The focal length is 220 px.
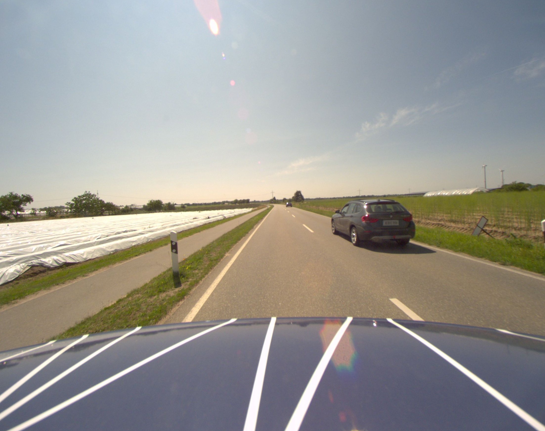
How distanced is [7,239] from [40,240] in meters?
6.40

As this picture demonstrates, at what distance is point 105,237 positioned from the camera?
16.7 m

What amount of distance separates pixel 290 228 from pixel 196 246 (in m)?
5.60

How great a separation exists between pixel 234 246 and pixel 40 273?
682cm

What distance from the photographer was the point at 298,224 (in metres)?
16.4

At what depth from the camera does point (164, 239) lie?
53.3ft

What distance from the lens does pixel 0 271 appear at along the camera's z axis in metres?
8.50

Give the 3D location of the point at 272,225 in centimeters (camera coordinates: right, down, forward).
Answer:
(0, 69, 1677)

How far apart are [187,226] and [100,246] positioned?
8135 mm

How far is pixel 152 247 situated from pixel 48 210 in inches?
3119

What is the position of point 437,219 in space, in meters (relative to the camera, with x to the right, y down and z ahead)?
(3.71, 0.09, 5.02)

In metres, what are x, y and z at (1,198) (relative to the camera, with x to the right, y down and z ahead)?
(-65.40, -4.18, 54.71)

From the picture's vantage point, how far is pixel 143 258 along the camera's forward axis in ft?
30.3

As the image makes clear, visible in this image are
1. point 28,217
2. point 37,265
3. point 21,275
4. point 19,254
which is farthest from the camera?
point 28,217

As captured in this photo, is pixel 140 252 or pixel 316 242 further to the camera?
pixel 140 252

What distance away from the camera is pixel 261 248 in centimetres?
842

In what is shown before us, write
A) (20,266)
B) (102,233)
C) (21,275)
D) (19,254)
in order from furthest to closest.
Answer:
(102,233)
(19,254)
(20,266)
(21,275)

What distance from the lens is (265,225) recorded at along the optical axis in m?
16.8

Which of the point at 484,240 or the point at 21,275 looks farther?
the point at 484,240

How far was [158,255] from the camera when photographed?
9598 mm

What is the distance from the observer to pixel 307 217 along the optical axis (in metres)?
23.5

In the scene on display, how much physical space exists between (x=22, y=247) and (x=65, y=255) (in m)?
5.01

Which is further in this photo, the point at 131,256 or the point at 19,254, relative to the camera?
the point at 19,254
